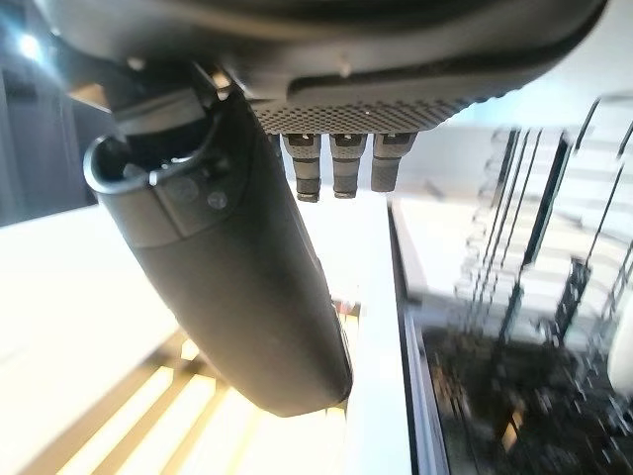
Question: What distance separates the surface at (349, 133) from the camera? Use a full sentence.
Answer: The distance between the lens and the surface at (349, 133) is 0.097m.

Question: Compare the surface at (164, 151) with the surface at (302, 352): which one is closer to the camera? Use a full sentence.
Answer: Between the surface at (164, 151) and the surface at (302, 352), the one closer to the camera is the surface at (164, 151).

Question: Which of these is closer to the viewer: the surface at (434, 444) or the surface at (450, 113)? Use a full sentence.
Answer: Between the surface at (434, 444) and the surface at (450, 113), the lens is nearest to the surface at (450, 113).

